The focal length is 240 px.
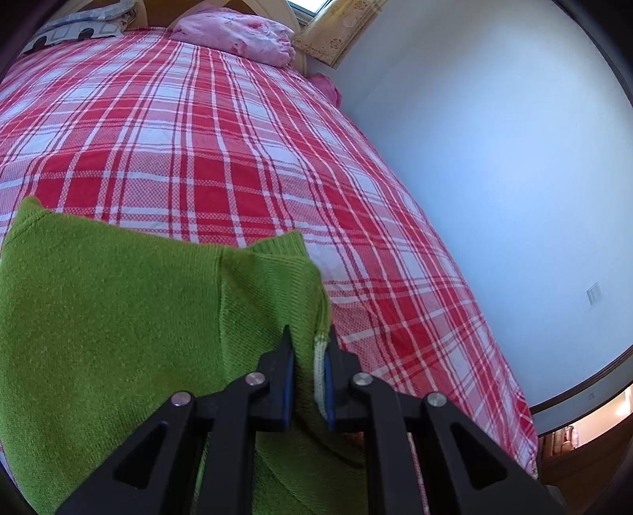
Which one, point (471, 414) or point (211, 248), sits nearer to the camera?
point (211, 248)

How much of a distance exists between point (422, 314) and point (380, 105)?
1.782m

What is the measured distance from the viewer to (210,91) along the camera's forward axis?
0.340m

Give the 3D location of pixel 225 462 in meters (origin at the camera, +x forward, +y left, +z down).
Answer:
(0.043, 0.020, 0.047)

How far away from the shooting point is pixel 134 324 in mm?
110

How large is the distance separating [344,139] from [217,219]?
0.457m

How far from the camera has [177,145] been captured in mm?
223

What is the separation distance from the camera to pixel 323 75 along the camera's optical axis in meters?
1.184

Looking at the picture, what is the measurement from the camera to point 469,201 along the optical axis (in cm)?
107.5

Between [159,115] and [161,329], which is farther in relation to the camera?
[159,115]

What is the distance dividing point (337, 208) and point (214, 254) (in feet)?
0.710

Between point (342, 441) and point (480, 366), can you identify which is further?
point (480, 366)

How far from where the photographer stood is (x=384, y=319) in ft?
0.827

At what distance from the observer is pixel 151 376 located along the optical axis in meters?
0.102

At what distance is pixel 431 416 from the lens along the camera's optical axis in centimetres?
5.8

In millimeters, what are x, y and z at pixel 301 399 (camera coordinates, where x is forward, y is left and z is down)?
(93, 3, 55)

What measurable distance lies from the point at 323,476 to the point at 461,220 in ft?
4.538

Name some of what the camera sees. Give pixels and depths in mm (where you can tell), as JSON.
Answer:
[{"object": "red-and-white plaid bedspread", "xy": [198, 138], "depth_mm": 249}, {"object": "plain white wall", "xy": [494, 178], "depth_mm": 933}, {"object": "green knitted sweater", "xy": [119, 317], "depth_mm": 106}, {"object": "pink pillow", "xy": [237, 34]}]
